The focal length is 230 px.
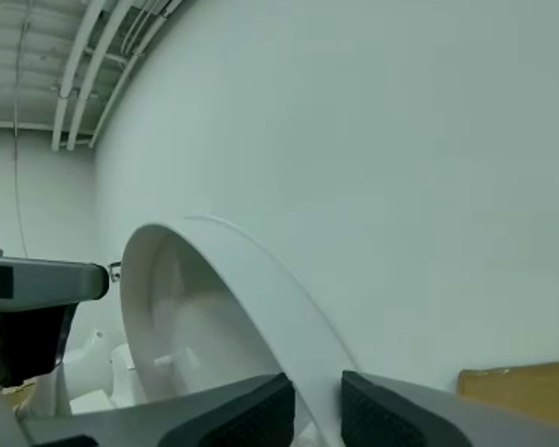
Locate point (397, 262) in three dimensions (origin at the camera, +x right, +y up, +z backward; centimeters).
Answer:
(23.9, -7.6, -41.9)

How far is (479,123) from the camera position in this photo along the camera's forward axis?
12.79 inches

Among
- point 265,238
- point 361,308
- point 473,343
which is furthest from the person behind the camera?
point 265,238

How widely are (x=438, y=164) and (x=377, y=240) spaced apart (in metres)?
0.196

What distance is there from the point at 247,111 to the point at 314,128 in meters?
0.266

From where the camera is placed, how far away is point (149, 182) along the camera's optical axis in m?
1.179

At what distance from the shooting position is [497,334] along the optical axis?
27.9cm

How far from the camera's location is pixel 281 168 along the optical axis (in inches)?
24.26

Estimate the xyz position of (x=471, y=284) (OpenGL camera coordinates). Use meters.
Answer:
(0.355, -0.103, -0.324)

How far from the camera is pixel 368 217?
18.20 inches

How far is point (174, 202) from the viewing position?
98.2 centimetres

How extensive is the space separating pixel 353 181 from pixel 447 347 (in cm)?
40.9

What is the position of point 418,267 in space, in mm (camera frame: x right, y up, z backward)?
(273, -81, -391)

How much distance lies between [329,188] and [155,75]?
141.7cm

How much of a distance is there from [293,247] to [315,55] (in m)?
0.523

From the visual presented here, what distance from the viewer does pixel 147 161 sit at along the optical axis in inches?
47.50

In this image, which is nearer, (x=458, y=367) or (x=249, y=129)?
(x=458, y=367)

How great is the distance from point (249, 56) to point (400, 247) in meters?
0.773

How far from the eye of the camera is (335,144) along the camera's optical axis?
1.693 ft

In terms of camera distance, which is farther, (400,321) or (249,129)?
(249,129)

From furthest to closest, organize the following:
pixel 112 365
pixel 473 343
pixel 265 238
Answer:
pixel 112 365
pixel 265 238
pixel 473 343

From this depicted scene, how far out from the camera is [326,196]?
52.8cm

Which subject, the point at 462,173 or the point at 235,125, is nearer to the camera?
the point at 462,173
